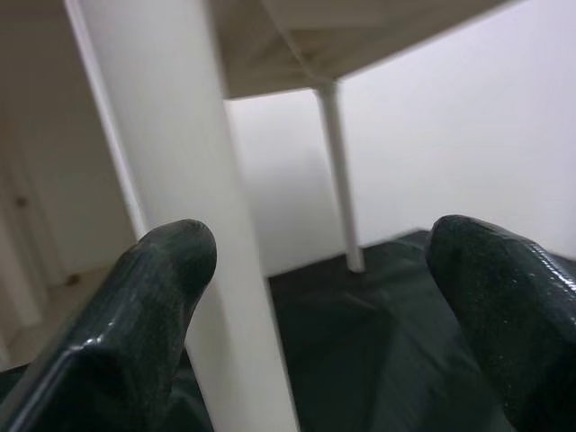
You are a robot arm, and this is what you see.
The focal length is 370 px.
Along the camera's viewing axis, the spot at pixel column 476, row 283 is 75 mm out.
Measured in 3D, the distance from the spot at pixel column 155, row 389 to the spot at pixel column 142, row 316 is 15 mm.
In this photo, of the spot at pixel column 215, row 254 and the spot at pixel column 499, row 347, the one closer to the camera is the spot at pixel column 499, row 347.
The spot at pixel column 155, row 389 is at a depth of 65 mm.
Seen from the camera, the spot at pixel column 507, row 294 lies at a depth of 65 mm.
